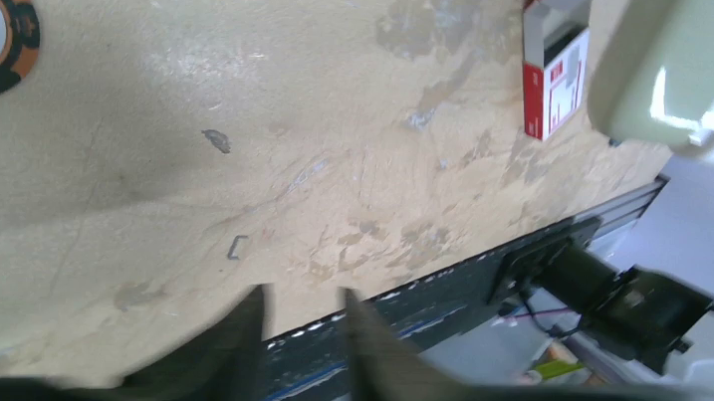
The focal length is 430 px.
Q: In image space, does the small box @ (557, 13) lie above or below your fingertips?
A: above
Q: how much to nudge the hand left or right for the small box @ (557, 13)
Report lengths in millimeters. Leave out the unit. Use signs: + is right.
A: +128
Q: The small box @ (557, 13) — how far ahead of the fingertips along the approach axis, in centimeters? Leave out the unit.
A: 15
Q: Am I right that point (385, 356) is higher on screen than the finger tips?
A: no
